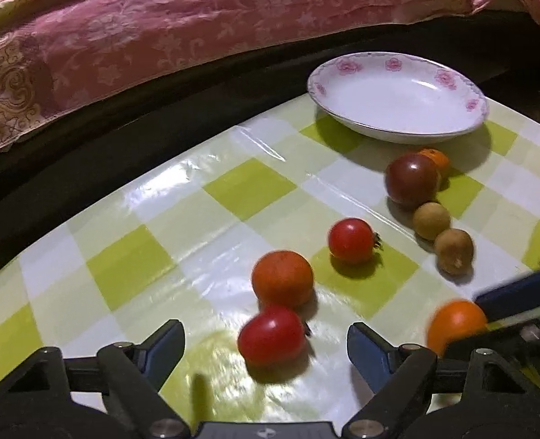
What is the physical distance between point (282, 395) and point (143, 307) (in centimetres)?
10.5

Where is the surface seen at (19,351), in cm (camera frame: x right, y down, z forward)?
(-17.7, 8.9, 17.8)

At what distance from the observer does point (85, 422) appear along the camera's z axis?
4.8 centimetres

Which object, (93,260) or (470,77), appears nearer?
(93,260)

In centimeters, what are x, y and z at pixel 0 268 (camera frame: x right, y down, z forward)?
(-26.3, 4.2, 25.2)

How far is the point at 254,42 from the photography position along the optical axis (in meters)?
0.319

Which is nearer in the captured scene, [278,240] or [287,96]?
[278,240]

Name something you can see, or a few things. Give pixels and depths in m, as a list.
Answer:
- white flowered plate (395, 96): 0.341 m
- pink quilt (194, 22): 0.274 m
- dark plum (411, 180): 0.216 m
- red tomato (272, 335): 0.157 m
- small tangerine (436, 158): 0.241 m

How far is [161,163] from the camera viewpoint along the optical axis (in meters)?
0.317

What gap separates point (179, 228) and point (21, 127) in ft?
0.561

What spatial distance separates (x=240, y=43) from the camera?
310mm

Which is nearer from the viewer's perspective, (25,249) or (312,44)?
(25,249)

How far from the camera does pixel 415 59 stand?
1.146 ft

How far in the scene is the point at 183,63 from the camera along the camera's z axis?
288 millimetres

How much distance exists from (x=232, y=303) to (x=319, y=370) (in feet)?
0.218

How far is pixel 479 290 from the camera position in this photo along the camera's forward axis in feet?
0.599

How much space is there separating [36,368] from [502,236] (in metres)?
0.272

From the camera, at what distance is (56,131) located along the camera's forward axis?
0.835 feet
